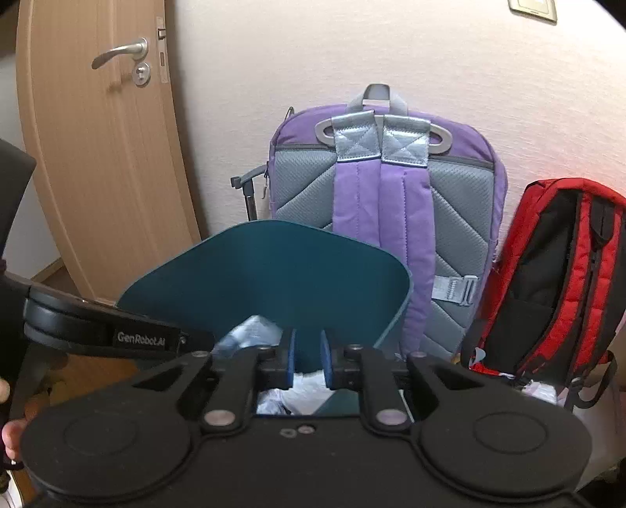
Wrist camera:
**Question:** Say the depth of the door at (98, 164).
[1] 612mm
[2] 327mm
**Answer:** [1]

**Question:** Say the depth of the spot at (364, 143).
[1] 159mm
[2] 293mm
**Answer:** [2]

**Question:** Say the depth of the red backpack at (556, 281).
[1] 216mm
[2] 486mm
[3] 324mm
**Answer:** [3]

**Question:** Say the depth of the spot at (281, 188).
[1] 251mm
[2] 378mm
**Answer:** [2]

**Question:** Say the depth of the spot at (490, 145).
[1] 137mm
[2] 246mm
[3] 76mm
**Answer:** [2]

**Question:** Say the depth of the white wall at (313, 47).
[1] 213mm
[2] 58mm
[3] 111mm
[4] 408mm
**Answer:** [4]

